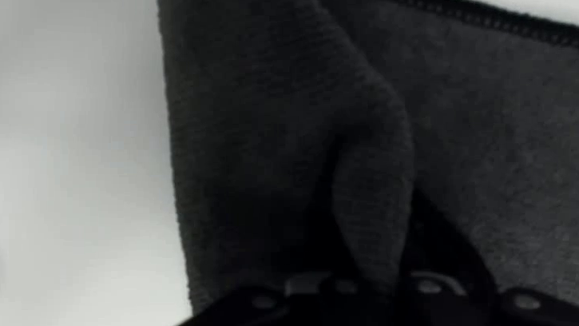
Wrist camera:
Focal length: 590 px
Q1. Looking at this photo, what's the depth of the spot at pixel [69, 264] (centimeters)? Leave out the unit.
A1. 17.6

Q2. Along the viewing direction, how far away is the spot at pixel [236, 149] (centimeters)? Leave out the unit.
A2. 15.7

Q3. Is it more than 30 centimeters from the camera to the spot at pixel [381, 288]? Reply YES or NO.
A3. NO

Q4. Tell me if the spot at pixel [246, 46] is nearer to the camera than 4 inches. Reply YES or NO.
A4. NO

